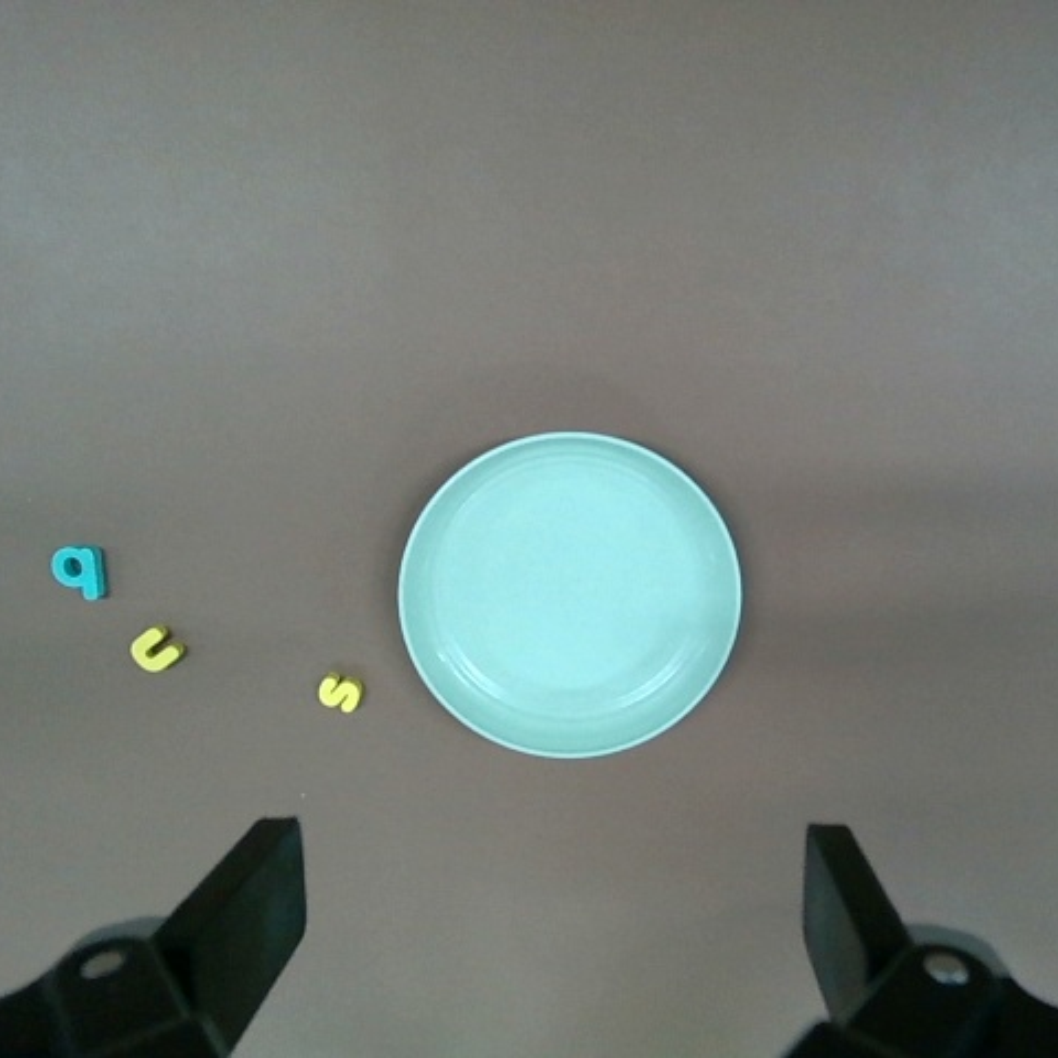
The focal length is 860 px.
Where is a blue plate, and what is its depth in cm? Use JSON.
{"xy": [571, 571], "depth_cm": 51.2}
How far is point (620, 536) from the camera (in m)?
0.507
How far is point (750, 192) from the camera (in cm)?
46.8
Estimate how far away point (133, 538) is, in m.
0.497
